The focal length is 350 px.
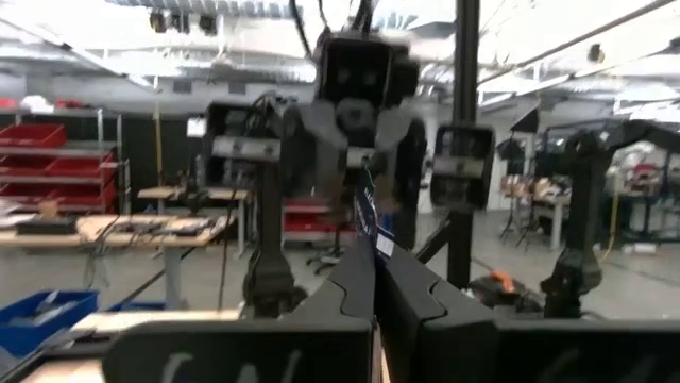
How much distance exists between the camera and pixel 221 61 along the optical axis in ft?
14.50

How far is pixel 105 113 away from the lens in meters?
4.27

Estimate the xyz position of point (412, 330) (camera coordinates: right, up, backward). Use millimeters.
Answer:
(13, -25, -64)

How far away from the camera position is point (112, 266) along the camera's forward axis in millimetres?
3289

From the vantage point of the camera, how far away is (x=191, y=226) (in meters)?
2.02

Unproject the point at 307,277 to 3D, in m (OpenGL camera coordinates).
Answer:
(-0.349, -0.817, -3.407)

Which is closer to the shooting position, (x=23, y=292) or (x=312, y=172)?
(x=312, y=172)

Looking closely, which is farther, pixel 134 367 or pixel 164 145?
pixel 164 145

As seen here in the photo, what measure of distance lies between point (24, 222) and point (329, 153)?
2.36 metres

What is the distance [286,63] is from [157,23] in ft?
4.99

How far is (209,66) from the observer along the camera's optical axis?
14.907ft

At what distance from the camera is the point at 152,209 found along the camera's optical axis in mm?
4163

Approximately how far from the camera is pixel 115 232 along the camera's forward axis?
6.052 ft

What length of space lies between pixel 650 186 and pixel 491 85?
2330 mm

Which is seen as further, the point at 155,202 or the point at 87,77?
the point at 87,77

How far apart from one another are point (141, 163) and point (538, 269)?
484.7cm

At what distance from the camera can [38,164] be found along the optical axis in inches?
154.67
